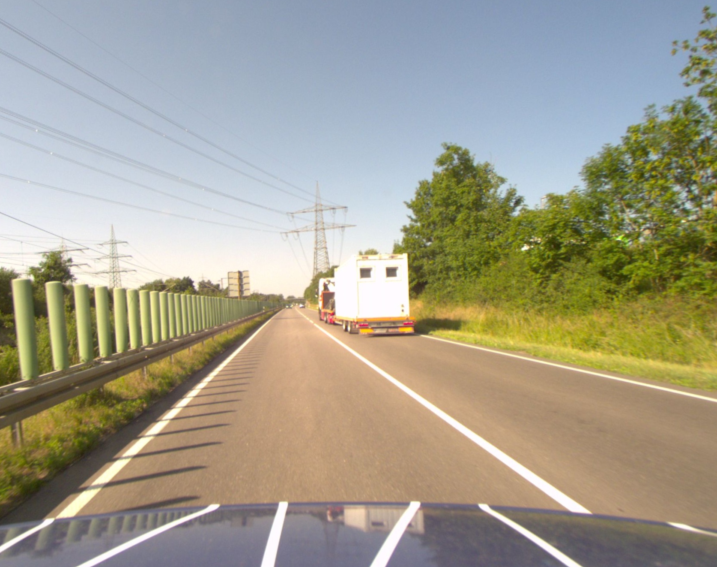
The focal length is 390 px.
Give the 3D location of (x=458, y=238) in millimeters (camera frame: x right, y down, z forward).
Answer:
(5777, -2735, 26224)

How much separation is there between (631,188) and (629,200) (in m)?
2.01

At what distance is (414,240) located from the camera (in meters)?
31.0

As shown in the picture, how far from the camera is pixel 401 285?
16128mm

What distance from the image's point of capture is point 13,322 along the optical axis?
378 cm

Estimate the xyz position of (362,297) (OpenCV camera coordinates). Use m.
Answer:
(-0.03, 0.59, 16.02)

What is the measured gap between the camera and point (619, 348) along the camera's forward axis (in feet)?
38.0

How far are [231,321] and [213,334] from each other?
653 cm

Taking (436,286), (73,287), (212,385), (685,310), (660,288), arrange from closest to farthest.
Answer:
(212,385) < (685,310) < (660,288) < (436,286) < (73,287)

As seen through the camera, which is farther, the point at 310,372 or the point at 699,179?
the point at 699,179

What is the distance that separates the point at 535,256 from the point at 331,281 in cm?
1687

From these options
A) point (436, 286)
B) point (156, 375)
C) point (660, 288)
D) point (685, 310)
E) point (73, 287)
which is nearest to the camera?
point (156, 375)

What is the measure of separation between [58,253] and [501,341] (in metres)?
62.0

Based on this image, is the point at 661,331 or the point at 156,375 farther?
the point at 661,331

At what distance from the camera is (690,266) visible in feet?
40.5

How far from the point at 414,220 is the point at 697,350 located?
881 inches

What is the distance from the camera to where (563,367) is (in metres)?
10.2

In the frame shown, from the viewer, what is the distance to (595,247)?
18.0 metres

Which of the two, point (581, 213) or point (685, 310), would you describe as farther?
point (581, 213)

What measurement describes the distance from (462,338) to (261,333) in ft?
36.2

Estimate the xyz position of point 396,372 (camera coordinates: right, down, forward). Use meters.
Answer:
(0.77, 2.09, 9.30)

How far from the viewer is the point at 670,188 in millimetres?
12095

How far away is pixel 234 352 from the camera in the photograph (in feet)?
43.0
